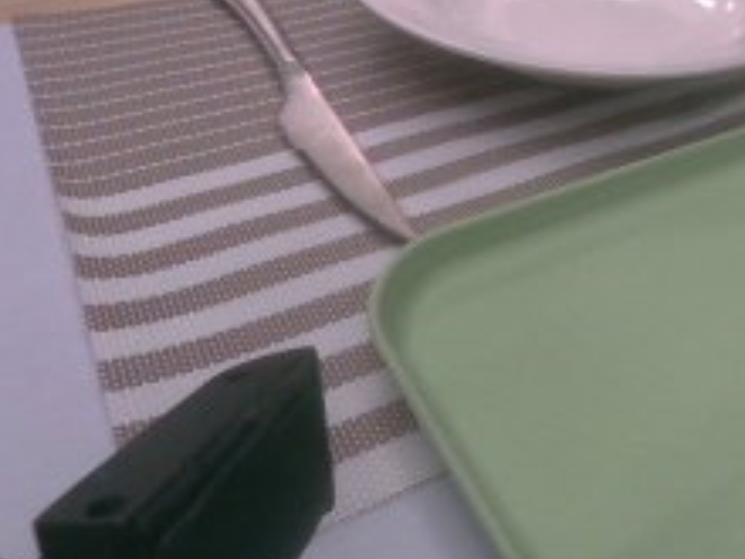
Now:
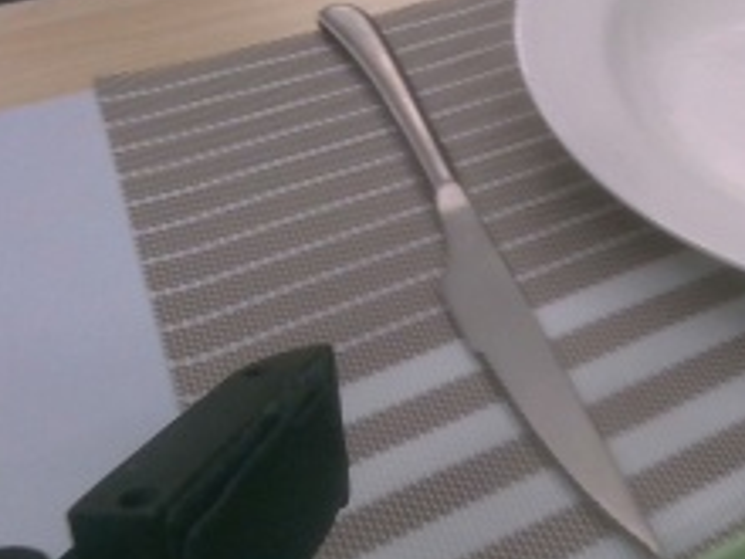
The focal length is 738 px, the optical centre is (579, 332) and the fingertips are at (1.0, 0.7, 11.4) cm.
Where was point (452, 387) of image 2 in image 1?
[278, 175]
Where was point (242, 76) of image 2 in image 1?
[137, 16]
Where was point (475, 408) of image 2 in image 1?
[295, 185]
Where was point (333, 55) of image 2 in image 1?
[214, 5]
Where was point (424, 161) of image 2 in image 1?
[274, 54]
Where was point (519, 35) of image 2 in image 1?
out of view
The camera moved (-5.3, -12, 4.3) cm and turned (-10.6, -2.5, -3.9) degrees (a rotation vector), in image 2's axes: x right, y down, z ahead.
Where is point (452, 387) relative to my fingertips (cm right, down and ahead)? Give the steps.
In image 1: (278, 175)
Lens distortion: small
With the camera's turn undone = (278, 175) rotated by (10.6, 2.5, 3.9) degrees = (314, 8)
Disparity in y = 8 - 387 = -379 px
Pixels from centre = 8 - 332 = -324 px
Depth = (focal length · move down - pixels from centre · move ahead) / disparity = (738 · (-12) - (-324) · 4.3) / (-379) = (-8856 - (-1393.2)) / (-379) = -7462.8 / (-379) = 19.7 cm
Right of the camera = (x - centre x) · depth / focal length = (452 - 579) · 19.7 / 738 = -3.4 cm
Down from the camera = (y - centre y) · depth / focal length = (387 - 332) · 19.7 / 738 = 1.5 cm
Offset = (right, down, depth) - fingertips = (-3.4, 1.5, 19.7) - (1.0, 0.7, 11.4) = (-4.4, 0.8, 8.3) cm
Would the fingertips close on that exact spot? no
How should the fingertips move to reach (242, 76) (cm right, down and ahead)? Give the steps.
In image 1: (137, 16)
Lens distortion: small
With the camera's turn undone = (137, 16) rotated by (10.6, 2.5, 3.9) degrees = (164, -183)
Disparity in y = -183 - 76 = -259 px
Pixels from centre = -183 - 332 = -515 px
Depth = (focal length · move down - pixels from centre · move ahead) / disparity = (738 · (-12) - (-515) · 4.3) / (-259) = (-8856 - (-2214.5)) / (-259) = -6641.5 / (-259) = 25.6 cm
Right of the camera ≈ -11.9 cm
Down from the camera ≈ -9.0 cm
Offset = (right, down, depth) - fingertips = (-11.9, -9.0, 25.6) - (1.0, 0.7, 11.4) = (-12.9, -9.7, 14.2) cm
Would the fingertips close on that exact spot? no
